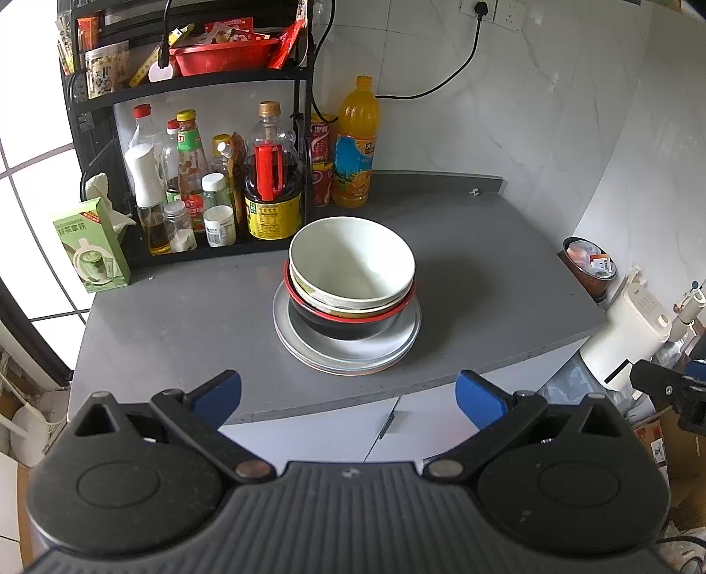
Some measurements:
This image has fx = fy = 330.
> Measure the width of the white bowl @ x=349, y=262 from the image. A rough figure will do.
approximately 16 centimeters
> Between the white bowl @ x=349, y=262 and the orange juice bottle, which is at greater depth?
the orange juice bottle
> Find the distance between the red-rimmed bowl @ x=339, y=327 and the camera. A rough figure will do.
approximately 38 centimeters
